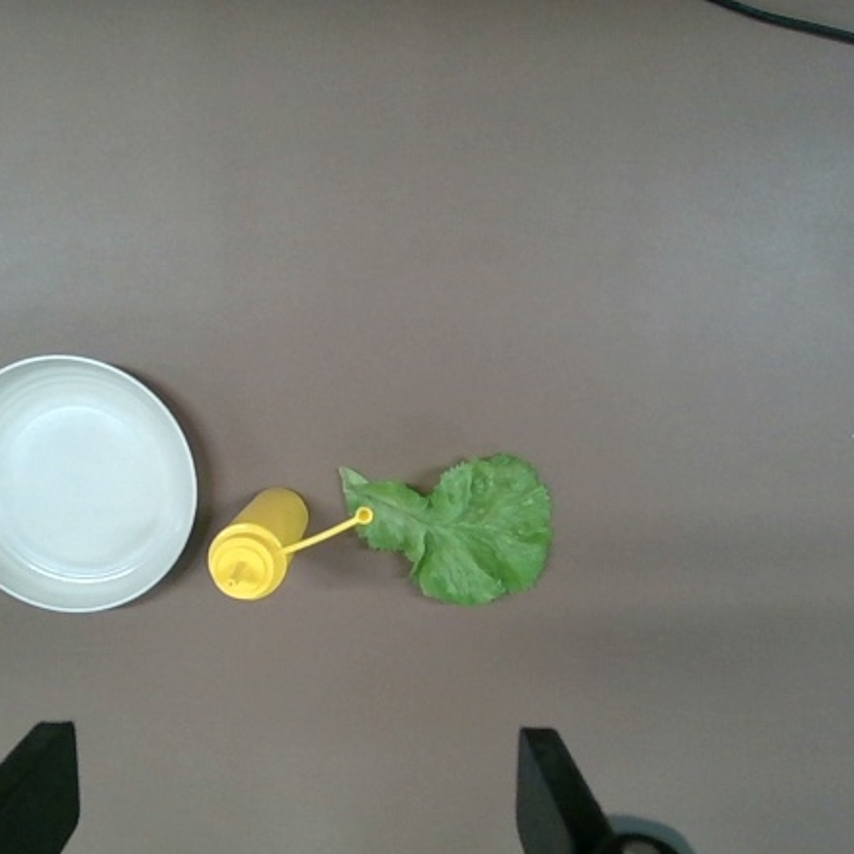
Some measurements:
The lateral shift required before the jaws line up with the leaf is 4.2 inches to the right.
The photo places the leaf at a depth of 22.5 inches.
